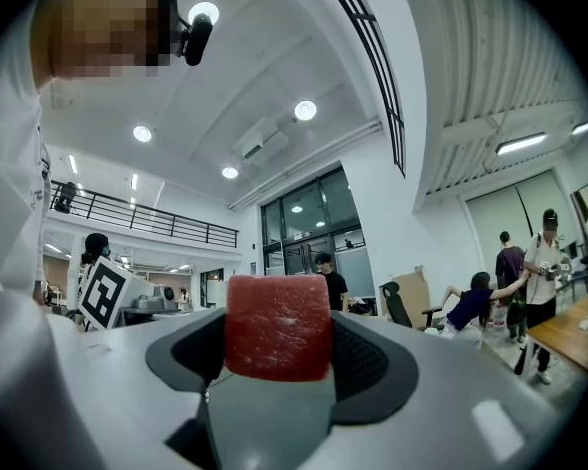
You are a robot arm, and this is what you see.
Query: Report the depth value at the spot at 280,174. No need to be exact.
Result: 194 inches
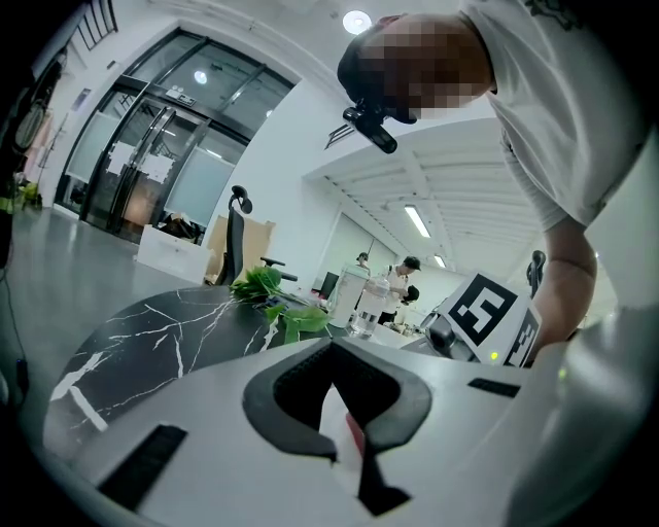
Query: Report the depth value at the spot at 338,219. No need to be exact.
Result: 148 inches
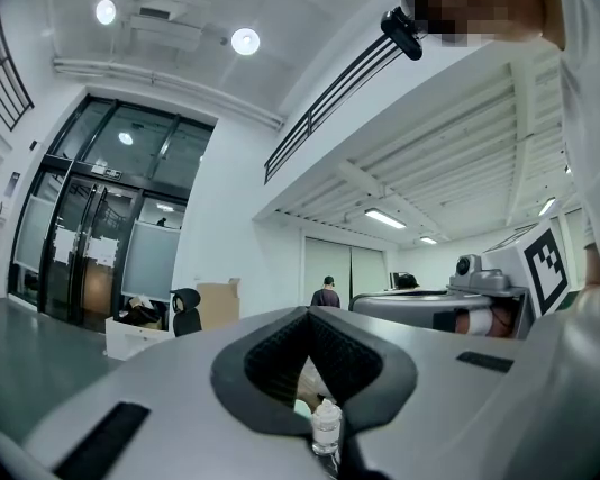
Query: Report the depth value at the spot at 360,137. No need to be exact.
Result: 48 inches
